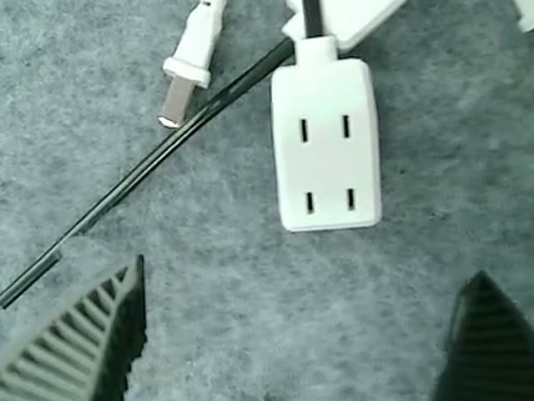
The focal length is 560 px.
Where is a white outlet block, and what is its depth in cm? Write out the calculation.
Location: (325, 145)
Endpoints: (317, 41), (333, 229)
Apparent size = √((333 - 317)² + (229 - 41)²) = 189 px
Physical size ≈ 5.5 cm
Depth = focal length · physical size / apparent size = 560 · 5.5 / 189 = 16.3 cm
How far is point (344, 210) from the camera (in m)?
0.163
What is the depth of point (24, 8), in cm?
19.4
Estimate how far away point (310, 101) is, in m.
0.161
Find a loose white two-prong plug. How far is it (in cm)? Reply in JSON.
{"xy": [190, 56], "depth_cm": 17.5}
